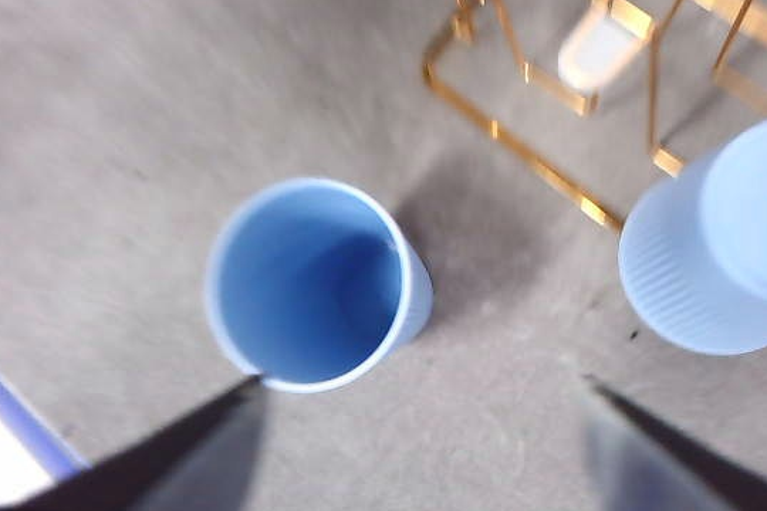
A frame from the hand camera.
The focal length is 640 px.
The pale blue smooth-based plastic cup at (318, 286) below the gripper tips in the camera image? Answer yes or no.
no
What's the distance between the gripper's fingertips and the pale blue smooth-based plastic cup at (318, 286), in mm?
221mm
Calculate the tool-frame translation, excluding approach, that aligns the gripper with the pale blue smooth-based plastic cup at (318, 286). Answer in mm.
left 60mm, then down 59mm
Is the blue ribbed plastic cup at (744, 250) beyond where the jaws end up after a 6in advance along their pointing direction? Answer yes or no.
no
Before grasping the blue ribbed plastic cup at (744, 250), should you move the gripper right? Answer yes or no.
yes
